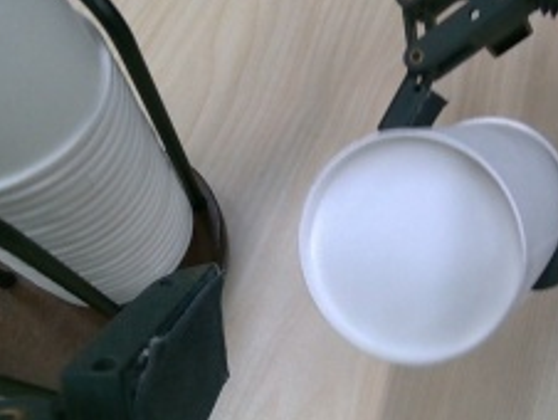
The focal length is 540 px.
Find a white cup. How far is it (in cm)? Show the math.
Position in the image: (438, 208)
Opposite edges: (341, 153), (520, 301)
Span in pixels = sqrt((520 - 341)**2 + (301 - 153)**2) = 232 px
Actual span ~ 5.3 cm
Depth = focal length * actual span / span in pixels = 540 * 5.3 / 232 = 12.3 cm
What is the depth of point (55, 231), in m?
0.172
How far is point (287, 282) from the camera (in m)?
0.255
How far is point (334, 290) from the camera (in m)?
0.133
